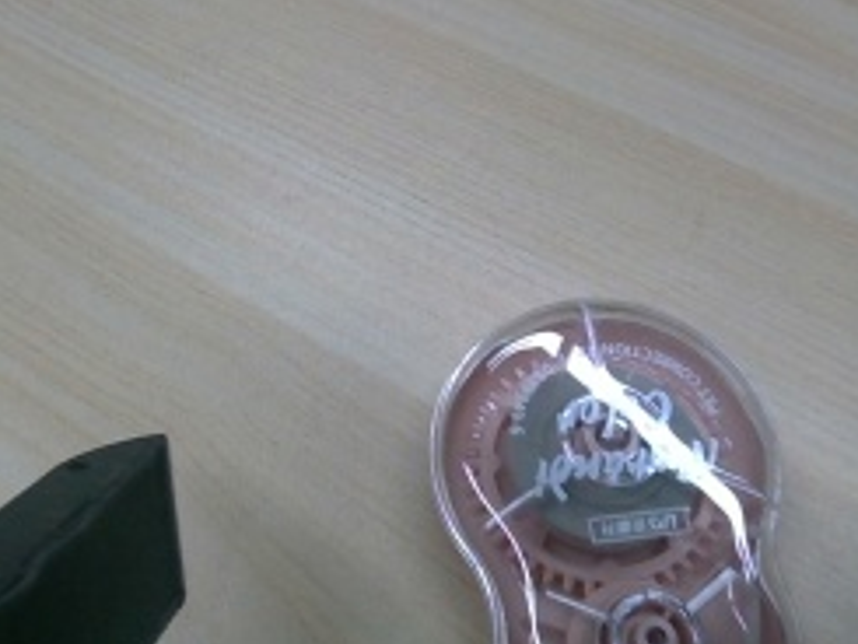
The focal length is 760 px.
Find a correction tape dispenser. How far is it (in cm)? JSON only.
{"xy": [604, 456], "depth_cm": 11.5}
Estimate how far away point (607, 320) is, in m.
0.128
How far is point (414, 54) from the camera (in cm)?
17.2
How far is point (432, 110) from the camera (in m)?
0.164
